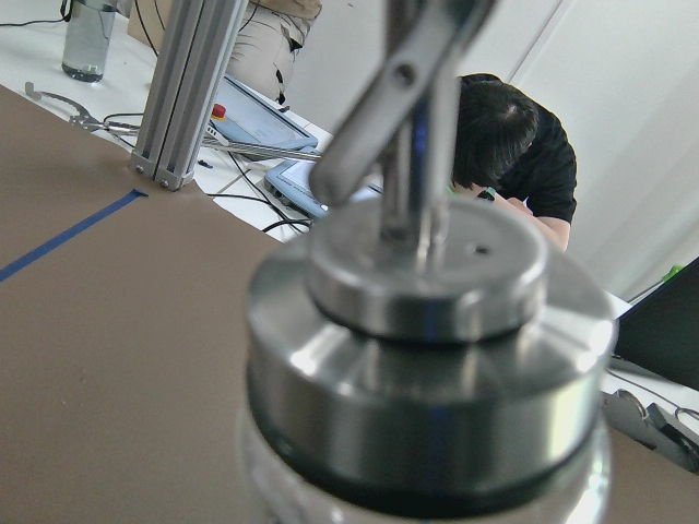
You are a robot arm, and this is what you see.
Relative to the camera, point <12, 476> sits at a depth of 0.31 meters.
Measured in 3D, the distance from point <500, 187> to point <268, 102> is 0.62 meters.
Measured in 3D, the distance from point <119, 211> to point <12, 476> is 0.29 meters.
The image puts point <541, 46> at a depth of 2.12 meters.
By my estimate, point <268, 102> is 1.22 meters from the camera.
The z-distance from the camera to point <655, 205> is 2.26 meters.
